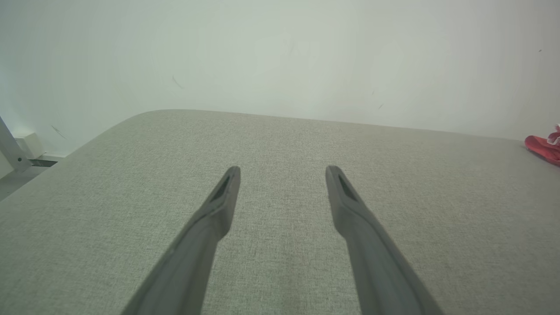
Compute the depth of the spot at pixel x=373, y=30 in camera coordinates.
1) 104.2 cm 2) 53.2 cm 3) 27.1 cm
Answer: 2
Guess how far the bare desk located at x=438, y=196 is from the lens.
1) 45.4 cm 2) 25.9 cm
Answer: 2
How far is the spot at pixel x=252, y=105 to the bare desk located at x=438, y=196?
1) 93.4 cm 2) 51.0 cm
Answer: 2
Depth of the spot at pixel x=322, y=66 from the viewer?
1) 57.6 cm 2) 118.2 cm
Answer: 1
